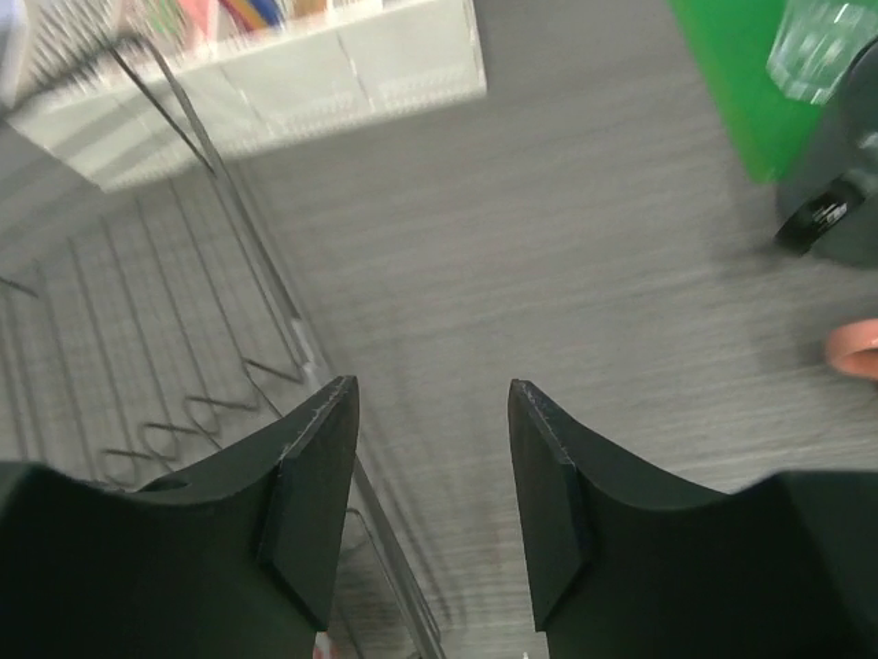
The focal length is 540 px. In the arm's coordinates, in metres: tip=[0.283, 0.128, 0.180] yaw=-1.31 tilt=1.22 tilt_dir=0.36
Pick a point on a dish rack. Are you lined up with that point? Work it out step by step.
Dish rack: pixel (157, 339)
Where the gripper would land, going straight down: (513, 456)
Offset right in the picture ≈ -0.252 m
Offset up in the picture ≈ 0.084 m
Picture right, in the arm's axes = (cos(yaw), sin(yaw)) = (cos(-1.31), sin(-1.31)) = (0.258, -0.966)
Picture up, in the arm's axes = (-sin(yaw), cos(yaw)) = (0.966, 0.258)
Move = offset right × picture right + offset up × picture up = -0.252 × (0.258, -0.966) + 0.084 × (0.966, 0.258) = (0.016, 0.265) m
Target = tip + move = (0.283, 0.128) + (0.016, 0.265) = (0.299, 0.393) m
Length of the move = √(0.016² + 0.265²) = 0.265 m
Lined up (within 0.02 m)? 0.265 ≥ 0.02, so no
